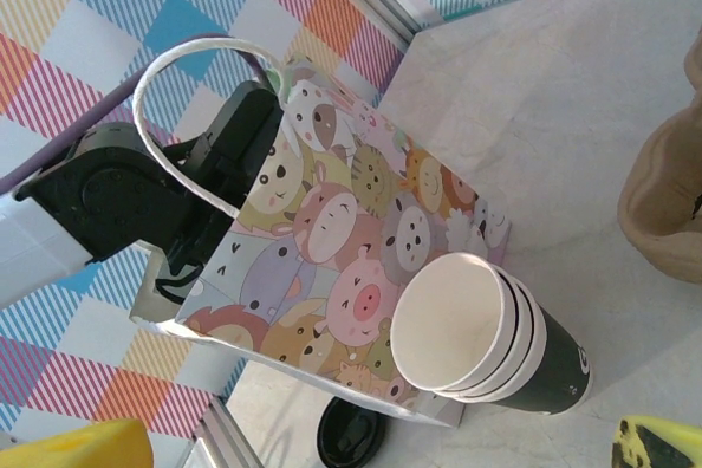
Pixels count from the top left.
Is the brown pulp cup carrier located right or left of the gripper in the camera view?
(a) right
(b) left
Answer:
(a) right
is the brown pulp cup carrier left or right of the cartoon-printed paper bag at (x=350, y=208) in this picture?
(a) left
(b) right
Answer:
(b) right
